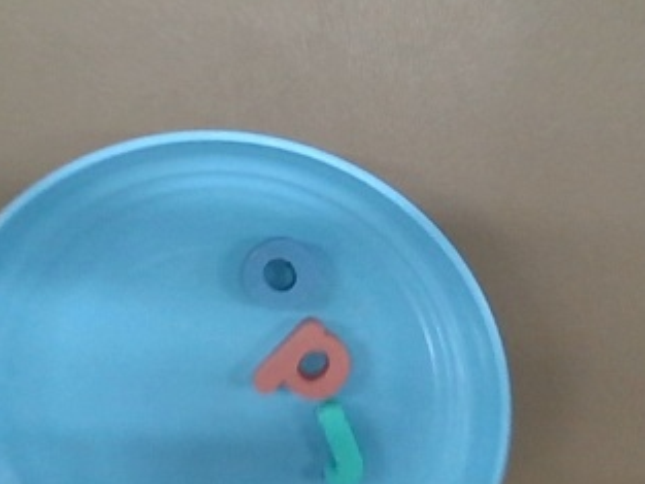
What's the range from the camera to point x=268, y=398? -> Point x=268, y=398 appears at a camera distance of 28.0 centimeters.
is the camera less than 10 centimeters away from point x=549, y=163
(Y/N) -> N.
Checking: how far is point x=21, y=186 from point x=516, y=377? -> Point x=516, y=377 lies at a distance from point x=21, y=186 of about 18.8 centimeters.
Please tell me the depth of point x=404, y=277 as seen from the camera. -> Point x=404, y=277 appears at a camera distance of 27.1 centimeters.
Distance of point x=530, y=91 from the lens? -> Point x=530, y=91 lies at roughly 27.6 centimeters from the camera.
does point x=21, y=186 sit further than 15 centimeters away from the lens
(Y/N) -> Y.
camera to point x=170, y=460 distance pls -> Point x=170, y=460 is at a depth of 28.1 centimeters.
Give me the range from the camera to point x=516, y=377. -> From the lens, point x=516, y=377 is about 29.2 centimeters away.
